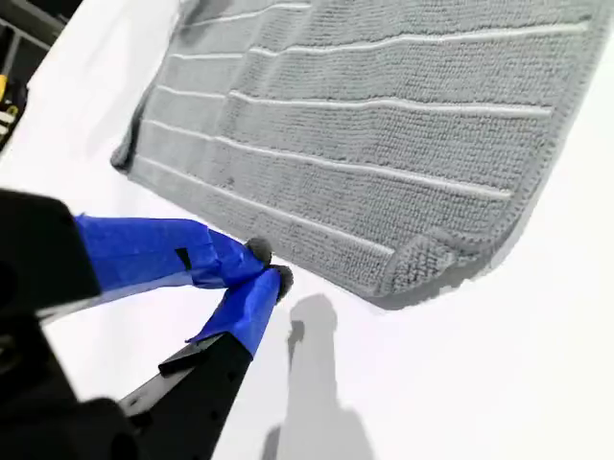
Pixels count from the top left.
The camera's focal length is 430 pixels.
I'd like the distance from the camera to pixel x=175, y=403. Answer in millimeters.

79 millimeters.

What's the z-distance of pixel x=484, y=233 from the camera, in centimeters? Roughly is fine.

11 centimeters.

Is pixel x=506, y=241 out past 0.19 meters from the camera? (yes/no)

No.

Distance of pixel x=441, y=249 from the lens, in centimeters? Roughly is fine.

11 centimeters.

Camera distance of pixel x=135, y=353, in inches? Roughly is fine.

9 inches.

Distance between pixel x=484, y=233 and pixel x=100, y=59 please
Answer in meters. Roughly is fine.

0.45 meters.

